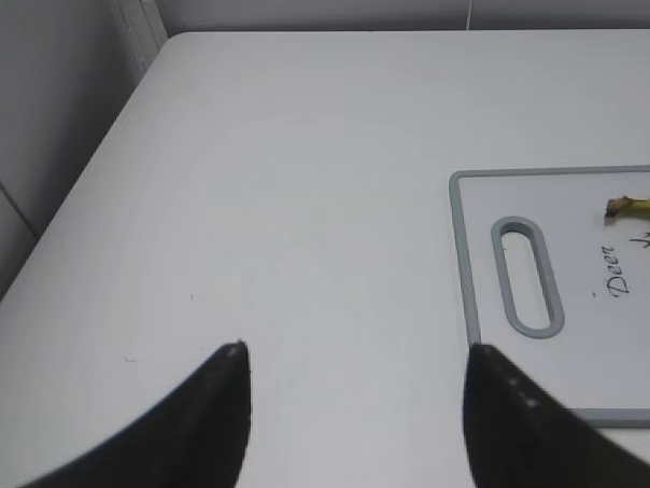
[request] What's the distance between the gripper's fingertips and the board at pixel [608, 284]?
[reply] Something like 33.1 centimeters.
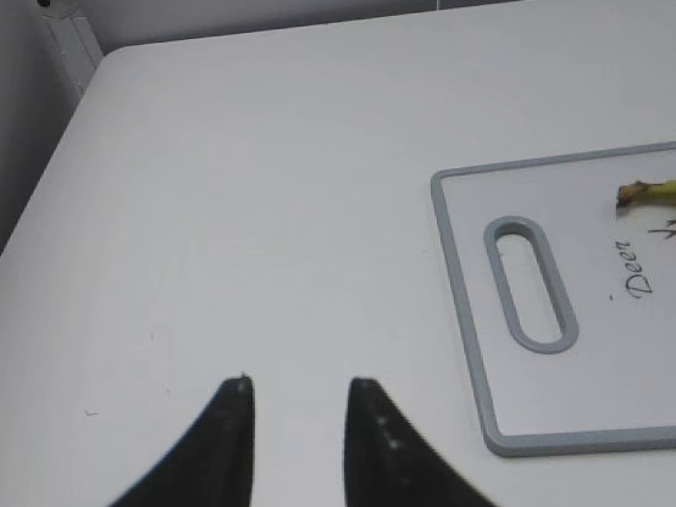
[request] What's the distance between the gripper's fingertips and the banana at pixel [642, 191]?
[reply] Something like 38.3 centimeters.
